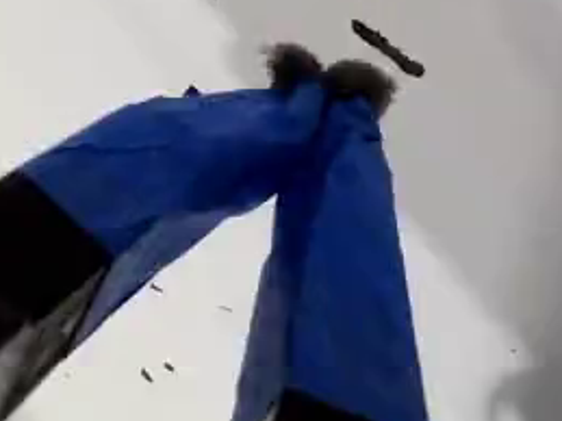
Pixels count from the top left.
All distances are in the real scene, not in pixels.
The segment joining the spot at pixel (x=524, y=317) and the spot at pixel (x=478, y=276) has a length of 1.1 cm.
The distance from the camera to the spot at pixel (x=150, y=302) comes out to 25.6 cm.
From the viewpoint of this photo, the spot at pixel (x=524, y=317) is 19.8 cm away.
